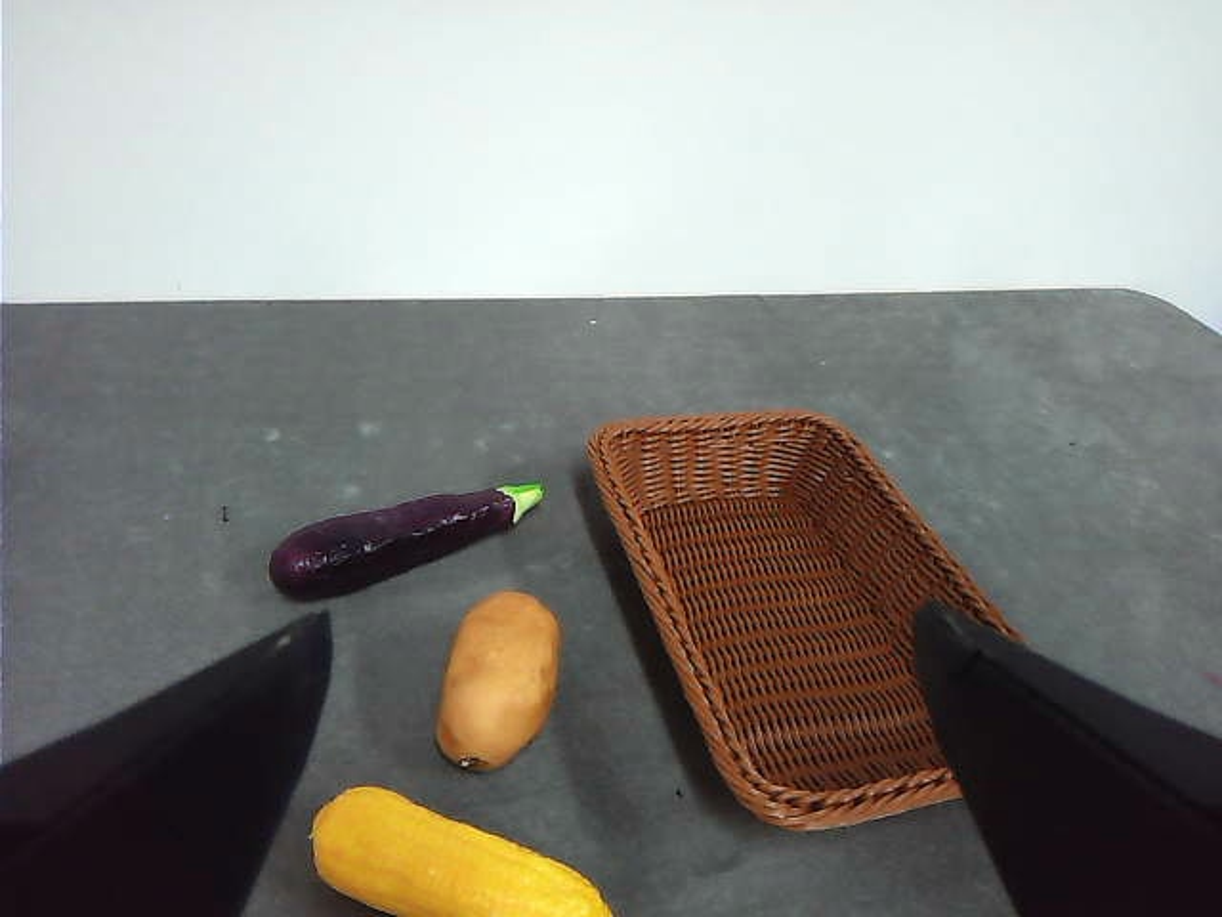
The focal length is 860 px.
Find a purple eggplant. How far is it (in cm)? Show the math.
Position in the image: (392, 535)
Edge pixels: (270, 573), (541, 500)
Span in the image = sqrt((541 - 270)^2 + (573 - 500)^2) = 281 px
Real span: about 17.3 cm
Distance = focal length * real span / span in the image = 860 * 17.3 / 281 = 52.9 cm
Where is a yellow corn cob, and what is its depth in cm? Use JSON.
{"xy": [449, 866], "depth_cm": 35.2}
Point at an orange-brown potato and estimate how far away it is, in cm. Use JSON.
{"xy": [503, 679], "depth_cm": 41.3}
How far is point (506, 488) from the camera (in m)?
0.568
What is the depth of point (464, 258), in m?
0.800
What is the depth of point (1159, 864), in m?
0.083
